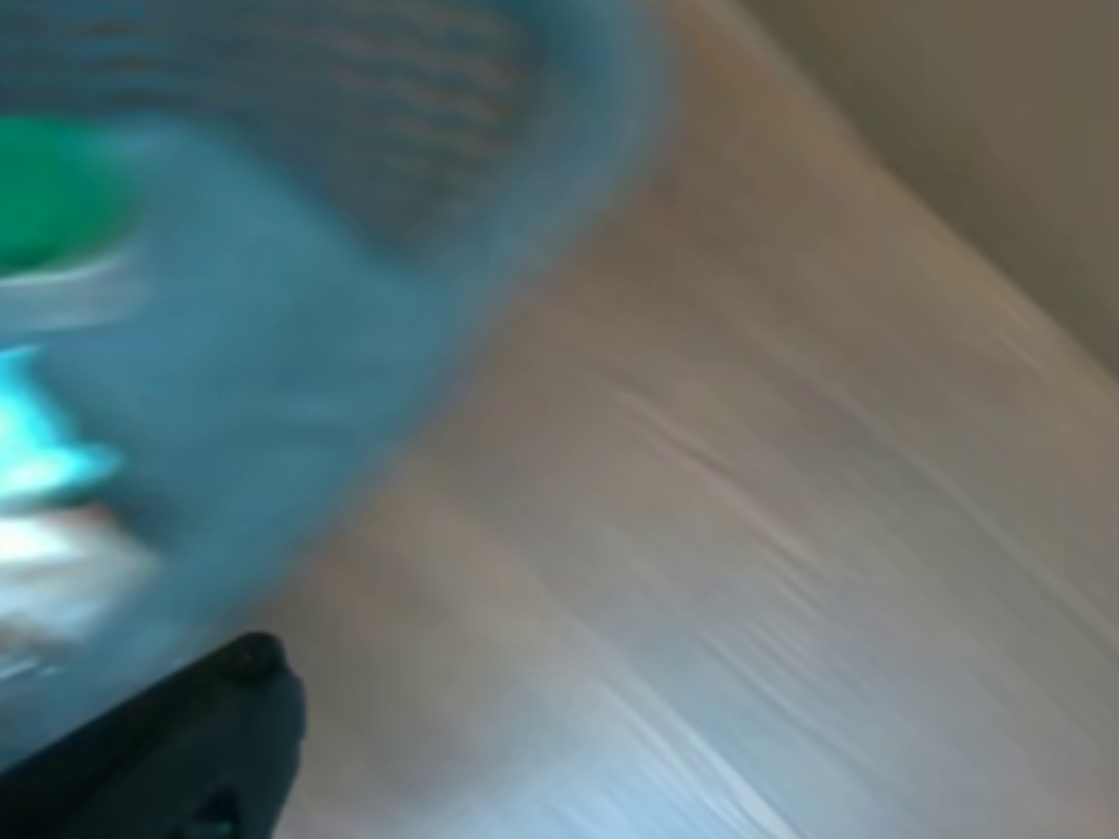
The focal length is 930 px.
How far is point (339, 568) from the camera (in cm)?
46.6
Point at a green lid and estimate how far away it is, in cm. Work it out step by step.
Pixel: (12, 196)
Edges: (12, 118), (12, 273)
Apparent span = 273 - 118 = 155 px
Physical span ≈ 6.6 cm
Distance from the camera = focal length × physical span / apparent span = 930 × 6.6 / 155 = 39.6 cm
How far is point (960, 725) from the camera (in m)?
0.526
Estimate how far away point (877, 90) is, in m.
0.663
